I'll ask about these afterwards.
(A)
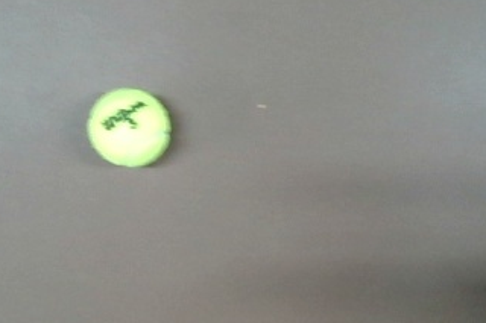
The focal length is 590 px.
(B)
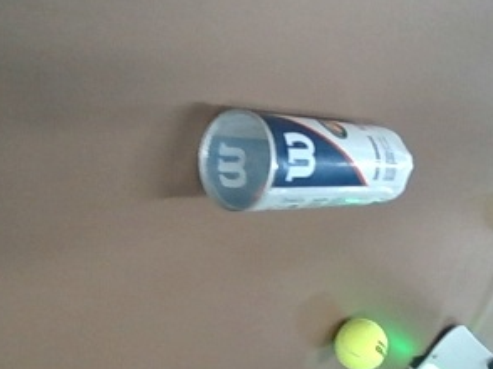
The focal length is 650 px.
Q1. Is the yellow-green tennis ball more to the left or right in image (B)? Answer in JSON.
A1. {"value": "right"}

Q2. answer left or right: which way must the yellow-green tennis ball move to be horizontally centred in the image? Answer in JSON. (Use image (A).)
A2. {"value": "right"}

